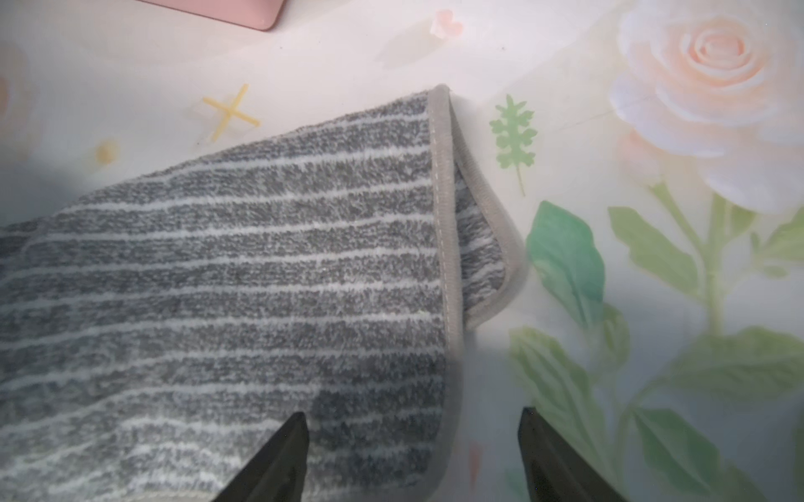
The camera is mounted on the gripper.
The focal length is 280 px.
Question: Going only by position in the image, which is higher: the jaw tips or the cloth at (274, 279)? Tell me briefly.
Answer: In the image, the cloth at (274, 279) appears higher than the jaw tips.

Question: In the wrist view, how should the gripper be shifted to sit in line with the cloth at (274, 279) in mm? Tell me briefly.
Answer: You'd go 54 millimeters left and 28 millimeters up.

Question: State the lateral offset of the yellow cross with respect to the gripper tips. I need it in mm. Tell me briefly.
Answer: Roughly 90 millimeters left for the yellow cross.

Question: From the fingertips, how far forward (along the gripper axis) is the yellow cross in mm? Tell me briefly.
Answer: Roughly 96 millimeters ahead of the tips.

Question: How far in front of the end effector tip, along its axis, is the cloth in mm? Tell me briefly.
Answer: Roughly 38 millimeters ahead of the tips.

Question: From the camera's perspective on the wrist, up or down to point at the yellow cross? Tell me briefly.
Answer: Up from the camera's view.

